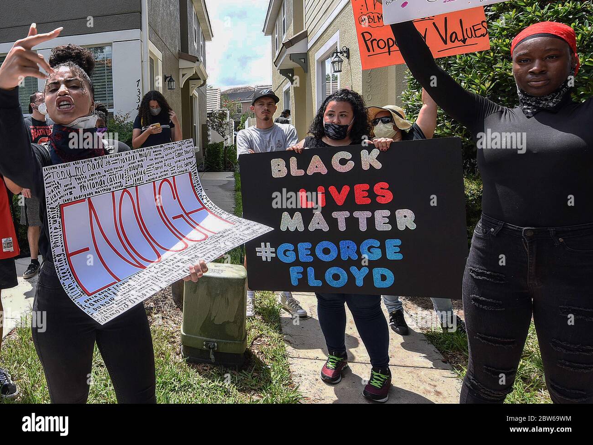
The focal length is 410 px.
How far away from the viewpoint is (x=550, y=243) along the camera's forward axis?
63.3 inches

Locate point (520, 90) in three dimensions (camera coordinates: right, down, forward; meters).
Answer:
(0.96, -0.56, 1.76)

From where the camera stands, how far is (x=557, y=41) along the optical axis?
1.63 m

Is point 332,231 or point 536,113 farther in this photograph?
point 332,231

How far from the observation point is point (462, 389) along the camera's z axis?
1.91 meters

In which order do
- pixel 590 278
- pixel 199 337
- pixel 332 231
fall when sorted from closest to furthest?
pixel 590 278, pixel 332 231, pixel 199 337

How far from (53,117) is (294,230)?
144cm

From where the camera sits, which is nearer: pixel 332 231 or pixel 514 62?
pixel 514 62

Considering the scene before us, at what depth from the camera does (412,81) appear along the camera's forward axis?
4.40 m

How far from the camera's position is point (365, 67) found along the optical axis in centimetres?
266

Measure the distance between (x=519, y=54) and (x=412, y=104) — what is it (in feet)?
8.85

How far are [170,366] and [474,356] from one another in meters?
2.09

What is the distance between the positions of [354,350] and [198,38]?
62.1ft

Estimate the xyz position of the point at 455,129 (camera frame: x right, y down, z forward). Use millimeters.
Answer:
(1488, -872, 3835)

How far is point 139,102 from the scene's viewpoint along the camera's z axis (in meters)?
8.74

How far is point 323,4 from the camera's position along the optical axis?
30.1ft

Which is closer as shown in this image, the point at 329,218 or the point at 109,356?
the point at 109,356

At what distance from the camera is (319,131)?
9.21 feet

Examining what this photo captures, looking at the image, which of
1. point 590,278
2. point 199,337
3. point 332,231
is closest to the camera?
point 590,278

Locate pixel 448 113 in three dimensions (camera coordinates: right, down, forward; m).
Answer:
(0.71, -0.51, 1.92)

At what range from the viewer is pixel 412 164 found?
7.84 feet

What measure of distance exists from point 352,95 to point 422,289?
1.33 m

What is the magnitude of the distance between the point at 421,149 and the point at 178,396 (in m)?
2.16
